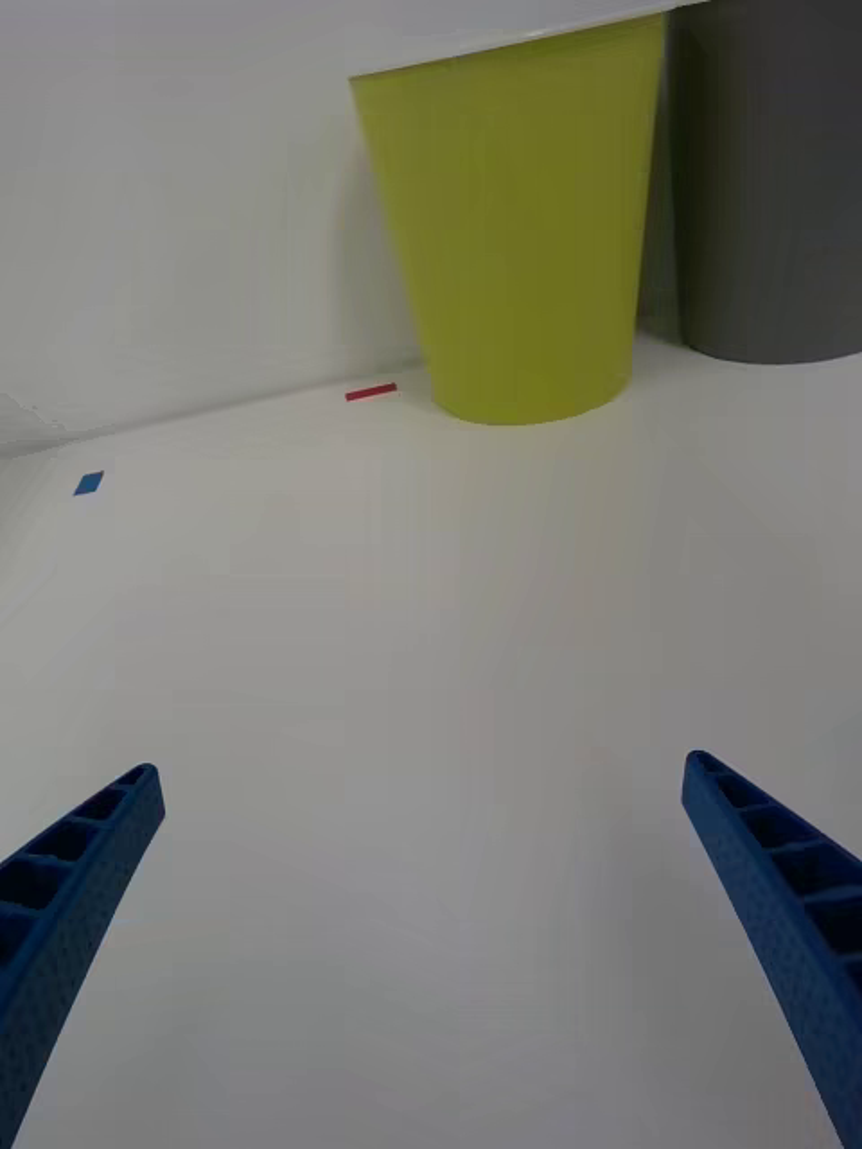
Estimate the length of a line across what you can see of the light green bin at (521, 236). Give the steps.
True size ≈ 23.2 cm
Edges: (507, 47), (584, 412)
Size in the image = √((584 − 507)² + (412 − 47)²) = 373 px
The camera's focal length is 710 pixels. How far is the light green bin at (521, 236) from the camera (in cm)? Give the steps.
Distance = focal length × true size ÷ size in the image = 710 × 23.2 ÷ 373 = 44.2 cm
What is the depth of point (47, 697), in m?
0.366
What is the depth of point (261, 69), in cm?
51.4
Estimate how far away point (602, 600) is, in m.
0.352
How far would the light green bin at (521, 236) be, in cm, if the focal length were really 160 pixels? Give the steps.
Distance = focal length × true size ÷ size in the image = 160 × 23.2 ÷ 373 = 10.0 cm
